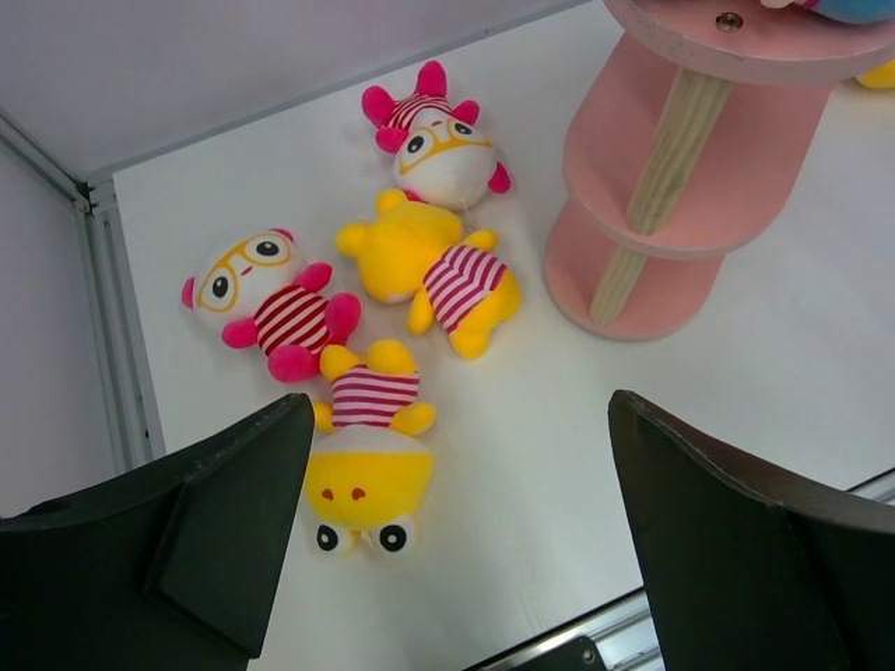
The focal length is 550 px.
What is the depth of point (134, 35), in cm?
61.5
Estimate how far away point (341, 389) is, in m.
0.52
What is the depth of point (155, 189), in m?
0.71
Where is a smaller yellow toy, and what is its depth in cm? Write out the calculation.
Pixel: (414, 255)
Edge pixels: (377, 213), (497, 324)
Size in pixels = √((497 − 377)² + (324 − 213)²) = 163 px
Real size ≈ 17.4 cm
Distance from the camera = focal length × real size / size in pixels = 550 × 17.4 / 163 = 58.7 cm
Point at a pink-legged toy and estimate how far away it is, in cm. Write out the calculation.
Pixel: (256, 292)
Edge pixels: (222, 253), (323, 347)
Size in pixels = √((323 − 222)² + (347 − 253)²) = 138 px
Real size ≈ 14.3 cm
Distance from the camera = focal length × real size / size in pixels = 550 × 14.3 / 138 = 57.0 cm
